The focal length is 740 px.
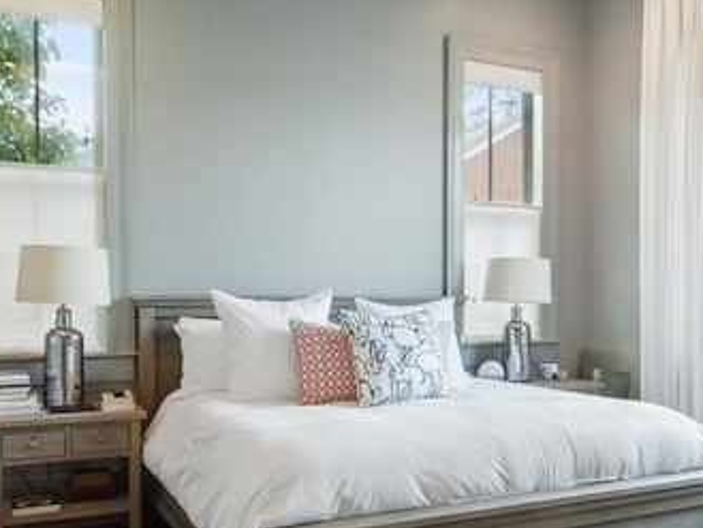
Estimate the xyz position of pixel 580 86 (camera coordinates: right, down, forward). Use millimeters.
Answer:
(1577, -1220, 5146)

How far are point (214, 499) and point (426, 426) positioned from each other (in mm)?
740

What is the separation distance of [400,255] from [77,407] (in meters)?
2.05

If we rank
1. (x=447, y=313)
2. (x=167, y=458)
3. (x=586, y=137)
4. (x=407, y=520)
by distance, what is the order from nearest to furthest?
(x=407, y=520), (x=167, y=458), (x=447, y=313), (x=586, y=137)

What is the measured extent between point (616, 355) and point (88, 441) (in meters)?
3.30

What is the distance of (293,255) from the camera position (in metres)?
4.20

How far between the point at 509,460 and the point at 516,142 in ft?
9.89

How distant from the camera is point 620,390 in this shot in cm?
475

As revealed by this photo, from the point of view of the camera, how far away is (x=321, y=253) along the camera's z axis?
4284mm

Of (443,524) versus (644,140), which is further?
(644,140)

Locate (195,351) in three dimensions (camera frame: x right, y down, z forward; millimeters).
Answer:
(-747, 421, 3558)

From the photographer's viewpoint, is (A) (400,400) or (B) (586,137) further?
(B) (586,137)

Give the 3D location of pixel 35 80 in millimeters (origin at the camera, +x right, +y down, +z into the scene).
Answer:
(-1560, -905, 3698)

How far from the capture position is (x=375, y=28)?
14.7 ft

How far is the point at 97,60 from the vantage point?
3.81m

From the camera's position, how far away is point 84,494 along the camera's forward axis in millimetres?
3372

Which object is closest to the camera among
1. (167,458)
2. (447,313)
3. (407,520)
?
(407,520)

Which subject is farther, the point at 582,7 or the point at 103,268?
the point at 582,7

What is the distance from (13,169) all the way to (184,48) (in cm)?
108

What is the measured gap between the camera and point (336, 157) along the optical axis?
14.3 ft

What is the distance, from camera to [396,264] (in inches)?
177

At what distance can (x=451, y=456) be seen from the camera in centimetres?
236

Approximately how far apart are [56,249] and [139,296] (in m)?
0.64
